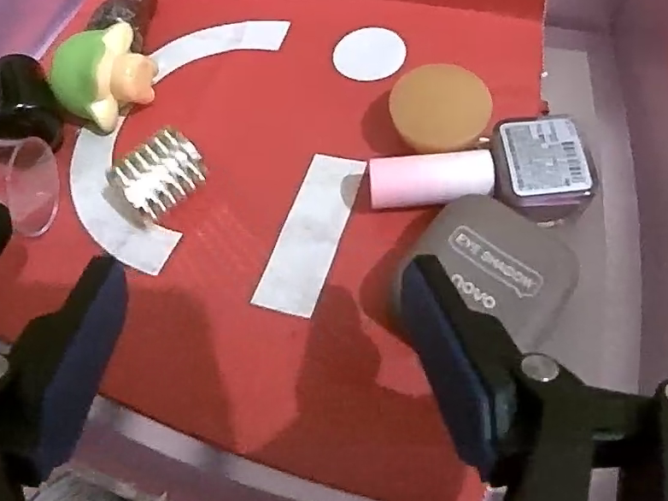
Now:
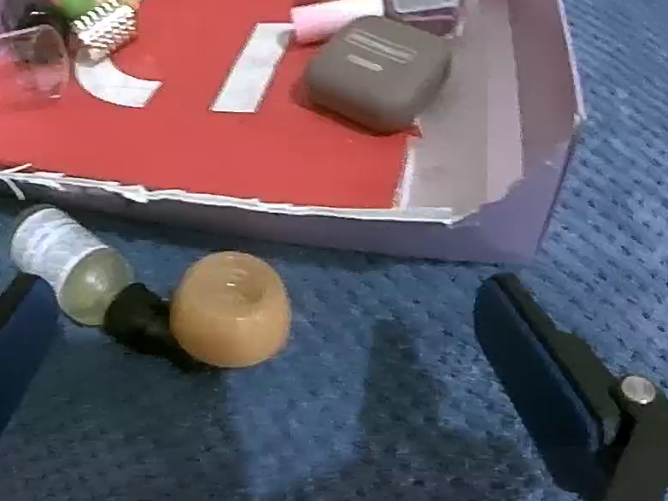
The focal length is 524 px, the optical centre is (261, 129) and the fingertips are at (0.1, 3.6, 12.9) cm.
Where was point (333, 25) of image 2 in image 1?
[424, 194]
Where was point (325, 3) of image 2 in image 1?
[414, 157]
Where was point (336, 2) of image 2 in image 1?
[429, 158]
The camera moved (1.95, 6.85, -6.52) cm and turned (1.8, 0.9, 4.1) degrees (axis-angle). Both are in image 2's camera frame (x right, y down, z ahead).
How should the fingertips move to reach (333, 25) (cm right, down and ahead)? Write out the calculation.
In image 1: (424, 194)
Lens distortion: small
Corrected for the turn = (424, 194) rotated by (-1.8, -0.9, -4.1) degrees = (420, 199)
Disparity in y = 199 - 25 = 174 px
Pixels from centre = 199 - 129 = 70 px
Depth = (focal length · move down - pixels from centre · move ahead) / disparity = (524 · 6.85 - 70 · (-6.52)) / 174 = (3589.4 - (-456.4)) / 174 = 4045.8 / 174 = 23.3 cm
Right of the camera = (x - centre x) · depth / focal length = (333 - 261) · 23.3 / 524 = 3.2 cm
Down from the camera = (y - centre y) · depth / focal length = (25 - 129) · 23.3 / 524 = -4.6 cm
From the fingertips = (right, down, depth) - fingertips = (3.2, -4.6, 23.3) - (0.1, 3.6, 12.9) = (3.1, -8.2, 10.4) cm
Is that point where the fingertips would close? no
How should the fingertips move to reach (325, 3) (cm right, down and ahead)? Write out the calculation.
In image 1: (414, 157)
Lens distortion: small
Corrected for the turn = (414, 157) rotated by (-1.8, -0.9, -4.1) degrees = (408, 163)
Disparity in y = 163 - 3 = 160 px
Pixels from centre = 163 - 129 = 34 px
Depth = (focal length · move down - pixels from centre · move ahead) / disparity = (524 · 6.85 - 34 · (-6.52)) / 160 = (3589.4 - (-221.68)) / 160 = 3811.08 / 160 = 23.8 cm
Right of the camera ≈ 3.0 cm
Down from the camera ≈ -5.9 cm
From the fingertips = (right, down, depth) - fingertips = (3.0, -5.9, 23.8) - (0.1, 3.6, 12.9) = (2.9, -9.5, 10.9) cm
Is that point where the fingertips would close? no
